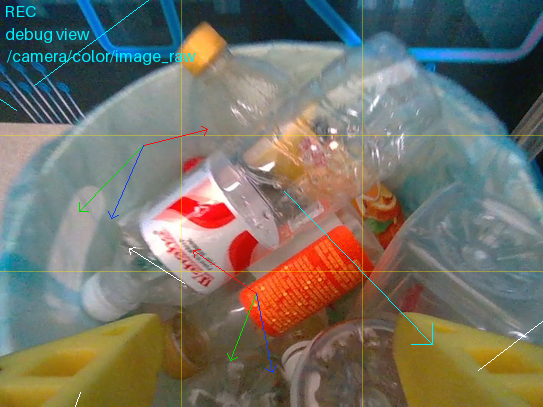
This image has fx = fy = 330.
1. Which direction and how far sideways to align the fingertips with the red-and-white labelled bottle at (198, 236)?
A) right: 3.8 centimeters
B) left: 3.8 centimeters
B
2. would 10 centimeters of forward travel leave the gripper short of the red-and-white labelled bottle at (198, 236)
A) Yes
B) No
B
